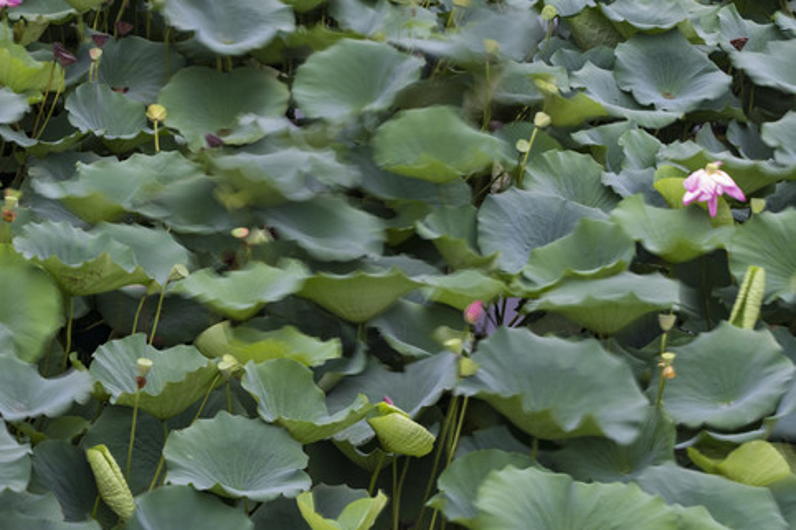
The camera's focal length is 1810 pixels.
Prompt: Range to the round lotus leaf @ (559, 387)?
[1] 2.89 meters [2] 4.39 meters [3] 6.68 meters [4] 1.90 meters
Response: [2] 4.39 meters

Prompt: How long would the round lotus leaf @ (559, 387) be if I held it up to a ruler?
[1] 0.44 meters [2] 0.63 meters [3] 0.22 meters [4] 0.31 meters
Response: [1] 0.44 meters

